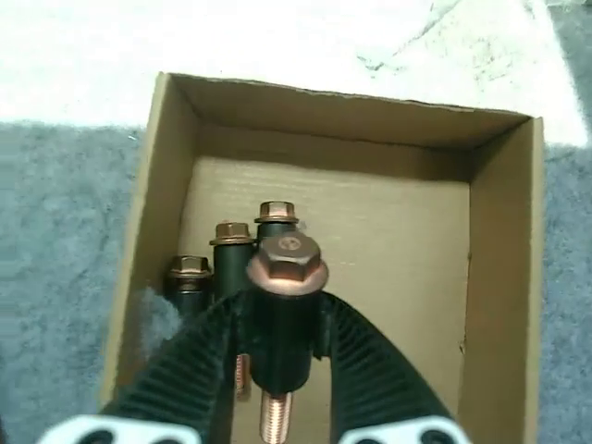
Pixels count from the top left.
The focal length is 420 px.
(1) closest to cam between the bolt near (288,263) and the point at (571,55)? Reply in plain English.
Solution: In the depth comparison of the bolt near (288,263) and the point at (571,55), the closer one is the bolt near (288,263).
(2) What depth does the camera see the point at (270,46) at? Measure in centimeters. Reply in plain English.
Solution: From the lens, the point at (270,46) is about 21.7 cm away.
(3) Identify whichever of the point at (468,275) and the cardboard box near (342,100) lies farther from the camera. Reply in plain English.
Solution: Of the point at (468,275) and the cardboard box near (342,100), the more remote from the camera is the point at (468,275).
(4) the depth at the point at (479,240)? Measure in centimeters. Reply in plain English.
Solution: The distance between the lens and the point at (479,240) is 19.8 cm.
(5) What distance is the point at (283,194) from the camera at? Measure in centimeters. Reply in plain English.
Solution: The image puts the point at (283,194) at a depth of 20.5 cm.
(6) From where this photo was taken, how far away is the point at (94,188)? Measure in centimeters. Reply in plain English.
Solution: The estimated depth of the point at (94,188) from the camera is 20.0 cm.
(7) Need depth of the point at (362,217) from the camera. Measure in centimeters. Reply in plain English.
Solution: The point at (362,217) is at a depth of 20.6 cm.
